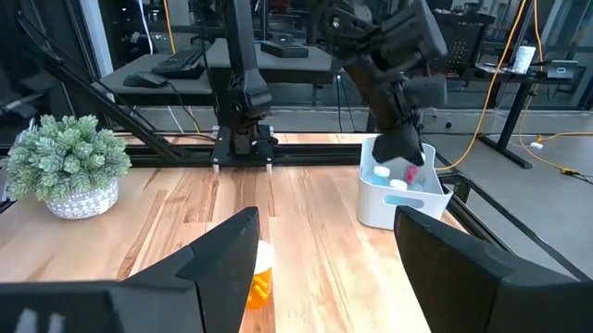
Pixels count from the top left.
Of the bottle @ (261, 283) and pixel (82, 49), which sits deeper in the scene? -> pixel (82, 49)
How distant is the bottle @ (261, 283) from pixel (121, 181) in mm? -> 380 millimeters
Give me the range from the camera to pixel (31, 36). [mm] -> 474 millimeters
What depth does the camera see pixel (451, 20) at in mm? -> 2009 millimeters
